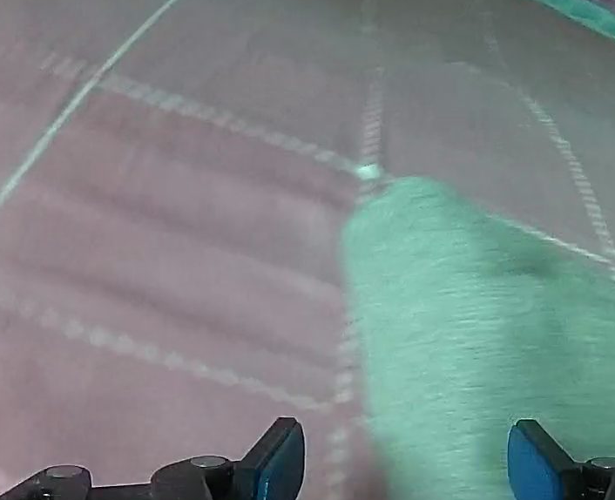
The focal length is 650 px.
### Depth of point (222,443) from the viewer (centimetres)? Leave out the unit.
19.8

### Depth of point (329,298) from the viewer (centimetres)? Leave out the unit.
26.3

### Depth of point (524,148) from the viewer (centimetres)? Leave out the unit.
44.9

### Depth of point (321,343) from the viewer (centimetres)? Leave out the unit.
24.3

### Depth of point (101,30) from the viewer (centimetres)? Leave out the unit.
37.8

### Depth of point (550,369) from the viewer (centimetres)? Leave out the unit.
20.1

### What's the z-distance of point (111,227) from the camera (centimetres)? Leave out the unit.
25.6

